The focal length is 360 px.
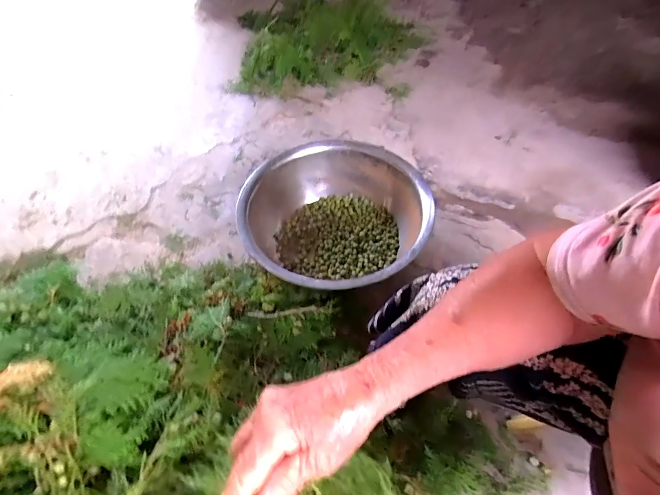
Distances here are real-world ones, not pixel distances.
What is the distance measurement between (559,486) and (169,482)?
0.638 meters

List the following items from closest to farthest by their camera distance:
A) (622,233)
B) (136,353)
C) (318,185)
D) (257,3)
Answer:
(622,233) < (136,353) < (318,185) < (257,3)

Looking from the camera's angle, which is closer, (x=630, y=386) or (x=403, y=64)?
(x=630, y=386)

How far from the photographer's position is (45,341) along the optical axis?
0.504 metres

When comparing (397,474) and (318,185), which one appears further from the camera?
(318,185)

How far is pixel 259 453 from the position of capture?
0.230 m

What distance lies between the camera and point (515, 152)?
1.096 meters

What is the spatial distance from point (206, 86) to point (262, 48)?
265mm

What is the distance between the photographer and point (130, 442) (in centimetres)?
46.3

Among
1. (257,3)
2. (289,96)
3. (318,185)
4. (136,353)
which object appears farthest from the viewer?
(257,3)

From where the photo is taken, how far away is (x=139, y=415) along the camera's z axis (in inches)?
19.82

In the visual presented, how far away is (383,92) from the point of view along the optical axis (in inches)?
53.41

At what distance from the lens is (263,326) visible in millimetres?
736

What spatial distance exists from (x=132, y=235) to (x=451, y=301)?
96.5 cm

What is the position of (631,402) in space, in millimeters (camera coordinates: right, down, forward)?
(250, 128, 295)

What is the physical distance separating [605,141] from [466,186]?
1.762 feet

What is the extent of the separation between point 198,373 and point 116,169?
872 millimetres

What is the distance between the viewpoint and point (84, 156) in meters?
1.193

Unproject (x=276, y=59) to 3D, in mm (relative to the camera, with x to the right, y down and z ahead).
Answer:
(-198, -700, 1327)

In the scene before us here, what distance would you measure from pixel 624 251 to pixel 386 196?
743 millimetres

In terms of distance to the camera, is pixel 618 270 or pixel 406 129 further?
pixel 406 129

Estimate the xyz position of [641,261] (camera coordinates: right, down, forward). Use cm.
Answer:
(20.7, 1.0, 23.8)

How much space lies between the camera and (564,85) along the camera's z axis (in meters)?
1.341
